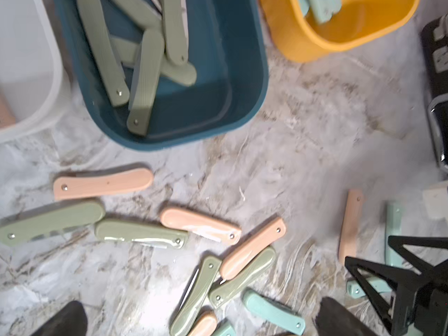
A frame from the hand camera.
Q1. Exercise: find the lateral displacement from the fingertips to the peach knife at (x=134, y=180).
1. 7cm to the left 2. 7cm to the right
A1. 1

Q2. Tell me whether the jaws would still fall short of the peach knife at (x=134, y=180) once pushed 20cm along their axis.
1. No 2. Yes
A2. 1

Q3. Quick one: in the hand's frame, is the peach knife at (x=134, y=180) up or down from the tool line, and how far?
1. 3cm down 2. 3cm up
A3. 1

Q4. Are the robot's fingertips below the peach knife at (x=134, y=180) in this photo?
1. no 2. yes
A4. 2

